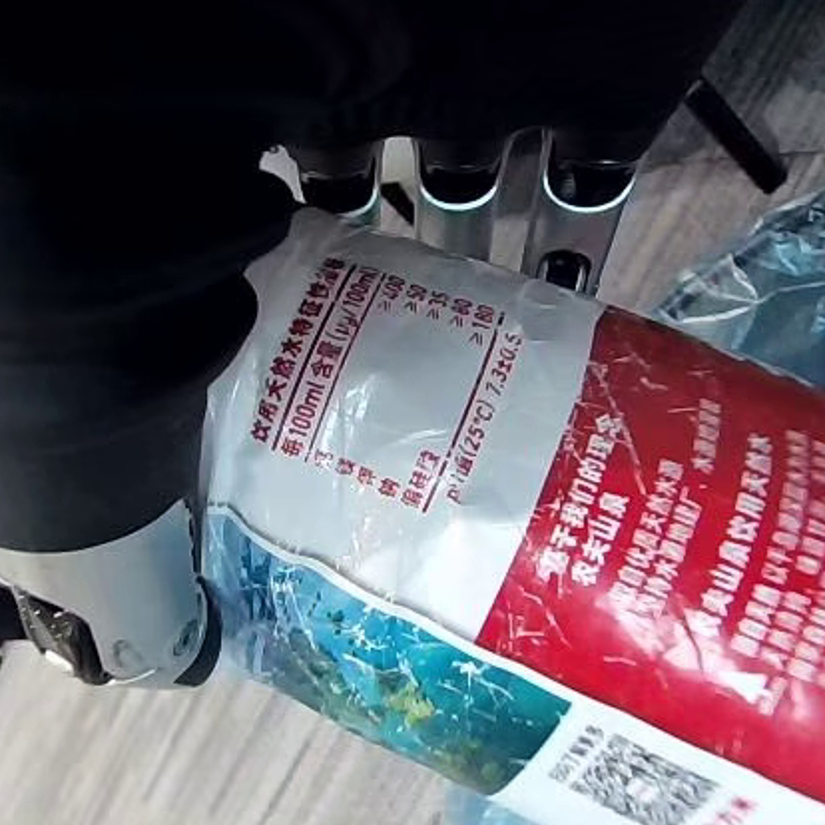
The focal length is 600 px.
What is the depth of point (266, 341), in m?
0.081
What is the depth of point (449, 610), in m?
0.080
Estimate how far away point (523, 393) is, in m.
0.080
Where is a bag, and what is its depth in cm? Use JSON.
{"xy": [668, 596], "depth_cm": 7.8}
